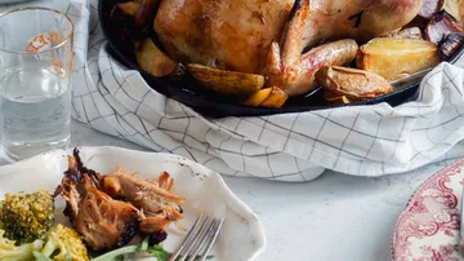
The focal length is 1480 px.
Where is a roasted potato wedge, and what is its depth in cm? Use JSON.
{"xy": [397, 57], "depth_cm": 108.1}
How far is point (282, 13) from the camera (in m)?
1.07
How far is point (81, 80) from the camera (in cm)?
111.8
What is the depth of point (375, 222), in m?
1.03
